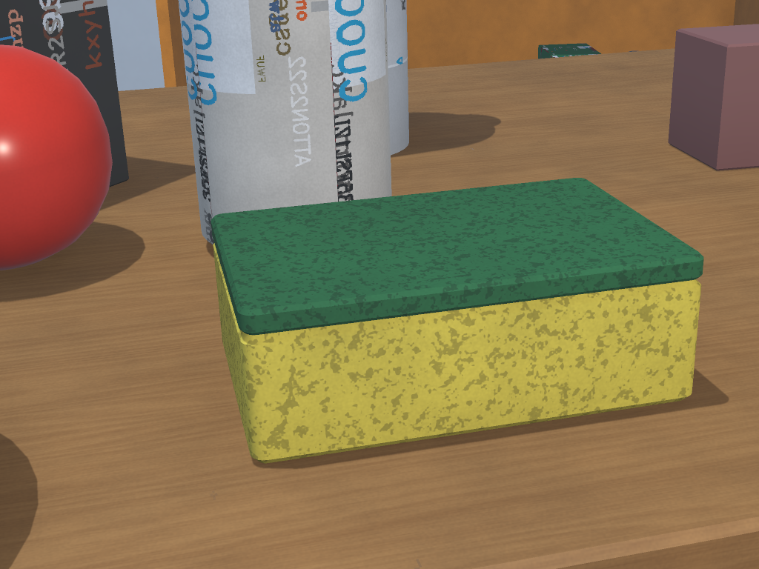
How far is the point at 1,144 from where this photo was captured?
321mm

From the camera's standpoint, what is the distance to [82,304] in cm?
33.2

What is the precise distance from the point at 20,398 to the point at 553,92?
0.41 meters

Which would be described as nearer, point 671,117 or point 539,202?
point 539,202

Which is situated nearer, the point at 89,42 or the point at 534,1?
the point at 89,42

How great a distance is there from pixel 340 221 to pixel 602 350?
77 millimetres

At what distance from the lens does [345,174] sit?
34.5 centimetres

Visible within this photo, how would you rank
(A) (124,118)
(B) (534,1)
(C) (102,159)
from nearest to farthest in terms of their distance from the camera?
1. (C) (102,159)
2. (A) (124,118)
3. (B) (534,1)

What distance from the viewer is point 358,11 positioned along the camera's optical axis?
0.33 metres

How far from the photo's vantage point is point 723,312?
31.0cm

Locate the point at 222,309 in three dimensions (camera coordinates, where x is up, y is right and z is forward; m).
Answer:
(-0.007, -0.041, 0.278)

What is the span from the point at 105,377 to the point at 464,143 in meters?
0.27

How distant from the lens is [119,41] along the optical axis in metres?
3.12

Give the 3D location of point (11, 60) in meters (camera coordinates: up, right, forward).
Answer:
(0.071, -0.117, 0.336)

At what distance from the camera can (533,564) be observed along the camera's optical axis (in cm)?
20.4

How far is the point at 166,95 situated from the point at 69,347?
35.6 cm

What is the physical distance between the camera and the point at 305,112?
33.2 cm
